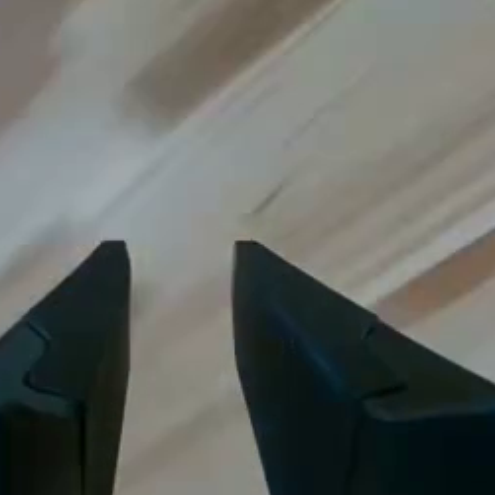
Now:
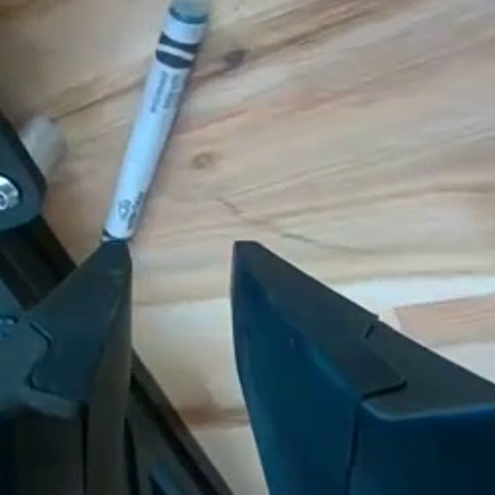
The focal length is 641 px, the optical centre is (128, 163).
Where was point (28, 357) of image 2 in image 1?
on the gripper
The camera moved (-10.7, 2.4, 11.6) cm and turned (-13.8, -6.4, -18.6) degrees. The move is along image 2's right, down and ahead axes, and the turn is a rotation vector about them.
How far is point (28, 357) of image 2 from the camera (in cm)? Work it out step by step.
In image 1: it moves with the camera, so can't triangulate
Depth by eye: about 6.5 cm
